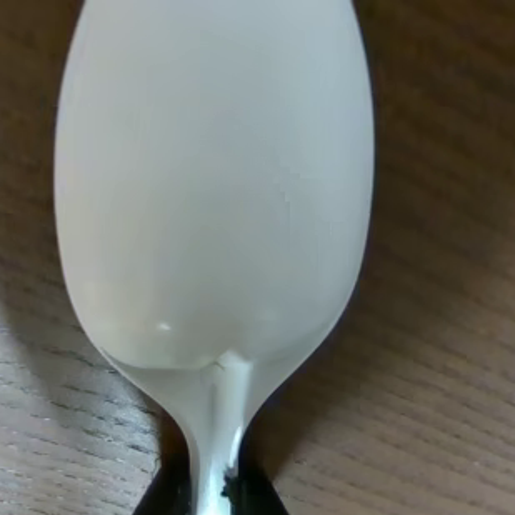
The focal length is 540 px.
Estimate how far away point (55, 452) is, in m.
0.091
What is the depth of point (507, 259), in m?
0.072
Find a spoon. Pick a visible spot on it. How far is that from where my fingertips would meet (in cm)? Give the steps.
Where the fingertips would meet: at (198, 493), depth ≈ 9.5 cm
Spoon: at (217, 124), depth ≈ 5.9 cm
Ahead = object depth − fingertip depth = 5.9 − 9.5 = -3.6 cm
Right of the fingertips ≈ 0.2 cm
Down from the fingertips ≈ -5.3 cm
Total distance = √(ahead² + right² + down²) = √((-3.6)² + 0.2² + (-5.3)²) = 6.4 cm
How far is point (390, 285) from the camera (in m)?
0.074
